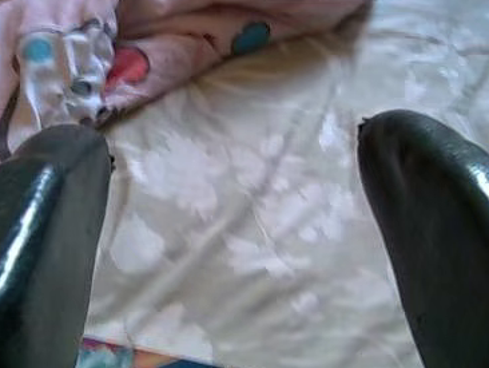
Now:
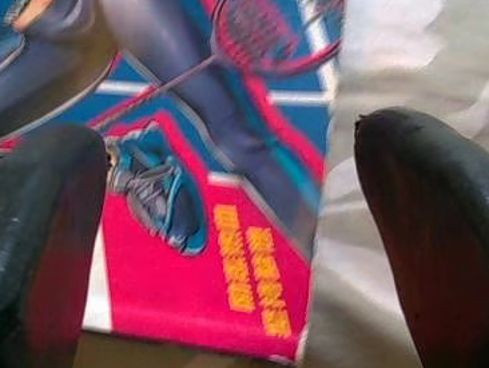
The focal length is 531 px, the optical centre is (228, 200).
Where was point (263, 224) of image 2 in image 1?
out of view
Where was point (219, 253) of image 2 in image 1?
out of view
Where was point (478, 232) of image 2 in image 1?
on the gripper
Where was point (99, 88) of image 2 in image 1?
out of view
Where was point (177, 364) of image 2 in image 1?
out of view
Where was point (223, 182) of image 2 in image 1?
out of view
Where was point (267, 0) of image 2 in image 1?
out of view
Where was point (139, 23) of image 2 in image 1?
out of view
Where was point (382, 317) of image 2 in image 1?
out of view
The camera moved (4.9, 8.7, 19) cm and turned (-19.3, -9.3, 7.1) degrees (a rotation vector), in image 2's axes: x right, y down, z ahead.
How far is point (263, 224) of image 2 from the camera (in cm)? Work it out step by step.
In image 1: out of view, so can't triangulate
Depth ≈ 14.3 cm
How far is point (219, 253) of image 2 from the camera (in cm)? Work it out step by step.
In image 1: out of view, so can't triangulate
Depth ≈ 14.3 cm
